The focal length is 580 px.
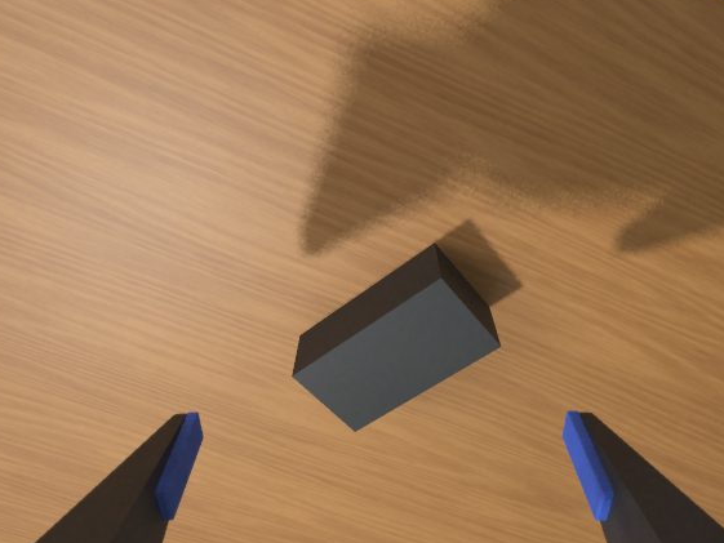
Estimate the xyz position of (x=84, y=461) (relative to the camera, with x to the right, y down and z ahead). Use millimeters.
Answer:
(-102, 69, 210)

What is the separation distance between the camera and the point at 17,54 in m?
0.139

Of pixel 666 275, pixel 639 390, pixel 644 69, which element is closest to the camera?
pixel 644 69

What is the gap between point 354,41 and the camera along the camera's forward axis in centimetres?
13.6

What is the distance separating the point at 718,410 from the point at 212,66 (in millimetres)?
189

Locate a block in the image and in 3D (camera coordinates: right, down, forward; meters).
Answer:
[395, 339], at (0.009, 0.018, 0.155)

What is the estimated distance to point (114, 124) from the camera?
147 millimetres

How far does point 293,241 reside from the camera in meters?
0.163

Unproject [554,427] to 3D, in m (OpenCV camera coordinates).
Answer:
(0.066, 0.053, 0.196)

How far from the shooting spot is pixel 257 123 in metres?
0.146

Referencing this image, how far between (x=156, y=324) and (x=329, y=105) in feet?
0.287

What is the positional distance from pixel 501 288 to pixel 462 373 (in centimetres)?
3.4

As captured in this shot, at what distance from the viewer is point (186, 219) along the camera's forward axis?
0.160 metres

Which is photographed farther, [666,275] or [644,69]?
[666,275]

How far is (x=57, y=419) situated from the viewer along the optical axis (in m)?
0.200

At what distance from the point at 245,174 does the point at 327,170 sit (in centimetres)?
2.2

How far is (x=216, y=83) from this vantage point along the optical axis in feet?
0.463

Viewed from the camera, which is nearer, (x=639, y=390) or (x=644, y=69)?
(x=644, y=69)
